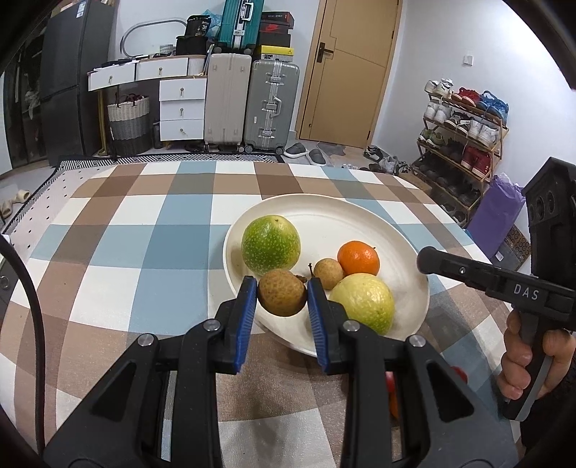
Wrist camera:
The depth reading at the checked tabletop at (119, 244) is 20.6 cm.
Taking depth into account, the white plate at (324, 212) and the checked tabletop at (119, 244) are 26.8 cm apart.
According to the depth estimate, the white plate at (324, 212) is 30.0 cm from the camera.
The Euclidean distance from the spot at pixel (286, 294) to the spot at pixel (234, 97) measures 171.3 cm.
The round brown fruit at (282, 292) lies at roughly 12.0 cm from the camera.
